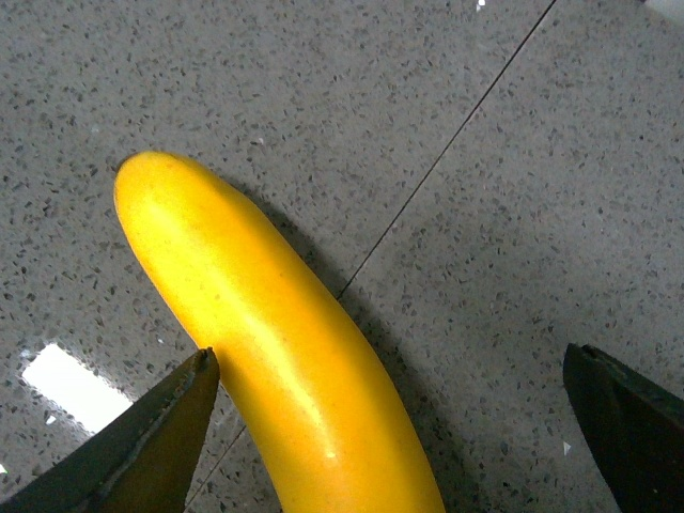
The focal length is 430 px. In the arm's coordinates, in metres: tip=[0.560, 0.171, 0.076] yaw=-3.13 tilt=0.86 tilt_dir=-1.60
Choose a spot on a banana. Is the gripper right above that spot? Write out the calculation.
Banana: pixel (310, 387)
Going straight down, the gripper lands at: (372, 359)
Gap right in the picture: about -0.015 m
Gap up in the picture: about -0.007 m
Picture right, in the arm's axes = (cos(yaw), sin(yaw)) = (cos(-3.13), sin(-3.13)) = (-1.000, -0.012)
Picture up, in the arm's axes = (-sin(yaw), cos(yaw)) = (0.012, -1.000)
Move = gap right * picture right + gap up * picture up = -0.015 * (-1.000, -0.012) + (-0.007) * (0.012, -1.000) = (0.015, 0.007) m
New position = tip + move = (0.560, 0.171) + (0.015, 0.007) = (0.575, 0.178) m
Length of the move = sqrt(0.015^2 + 0.007^2) = 0.017 m
Lined up (within 0.02 m)? 0.017 < 0.02, so yes
